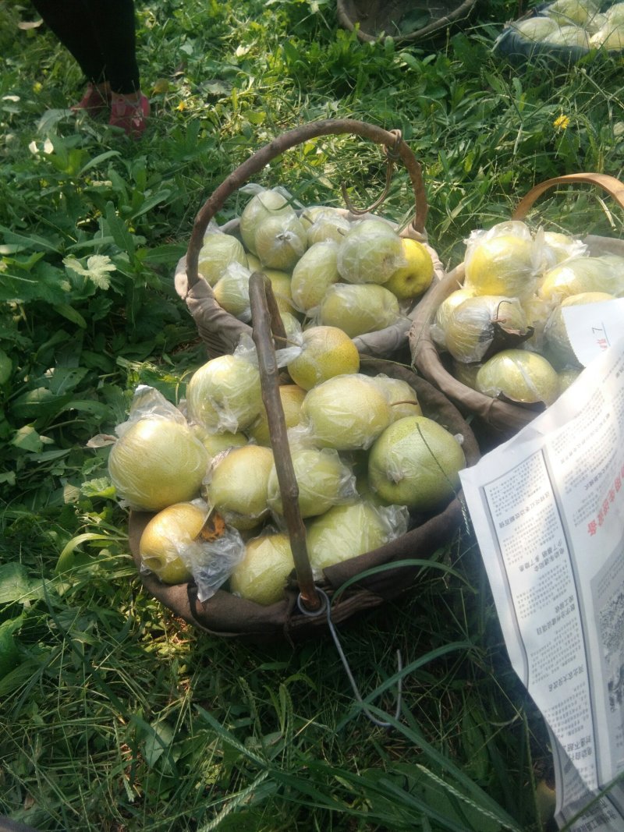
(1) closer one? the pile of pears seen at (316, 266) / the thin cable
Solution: Comparing the pile of pears seen at (316, 266) and the thin cable, the smaller distance from the camera belongs to the thin cable.
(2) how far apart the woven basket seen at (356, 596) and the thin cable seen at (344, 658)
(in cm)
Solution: The straight-line distance between the woven basket seen at (356, 596) and the thin cable seen at (344, 658) is 8.0 centimeters.
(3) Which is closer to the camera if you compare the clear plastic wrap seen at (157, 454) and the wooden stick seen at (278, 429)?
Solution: In the depth comparison of the clear plastic wrap seen at (157, 454) and the wooden stick seen at (278, 429), the closer one is the wooden stick.
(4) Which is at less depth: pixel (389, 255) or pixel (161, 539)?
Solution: Of pixel (389, 255) and pixel (161, 539), the lower depth value goes to pixel (161, 539).
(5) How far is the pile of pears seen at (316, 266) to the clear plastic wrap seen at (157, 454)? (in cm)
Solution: Measured point to point, the pile of pears seen at (316, 266) and the clear plastic wrap seen at (157, 454) are 35.4 centimeters apart.
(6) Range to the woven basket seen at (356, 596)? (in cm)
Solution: The camera's distance to the woven basket seen at (356, 596) comes out to 95.7 centimeters.
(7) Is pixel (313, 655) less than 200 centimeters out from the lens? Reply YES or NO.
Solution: YES.
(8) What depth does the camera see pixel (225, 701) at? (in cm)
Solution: From where the picture was taken, pixel (225, 701) is about 103.0 centimeters away.
